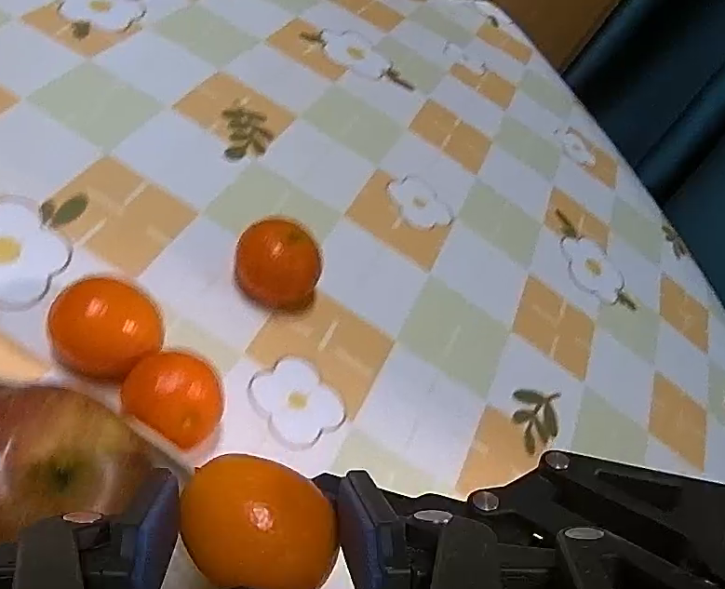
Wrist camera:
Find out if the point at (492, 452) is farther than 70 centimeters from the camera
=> No.
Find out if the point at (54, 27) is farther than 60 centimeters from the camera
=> No.
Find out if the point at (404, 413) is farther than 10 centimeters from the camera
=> Yes.
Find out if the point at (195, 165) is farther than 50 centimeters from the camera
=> No.
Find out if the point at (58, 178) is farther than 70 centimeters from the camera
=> No.
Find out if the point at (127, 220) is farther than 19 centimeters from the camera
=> Yes.
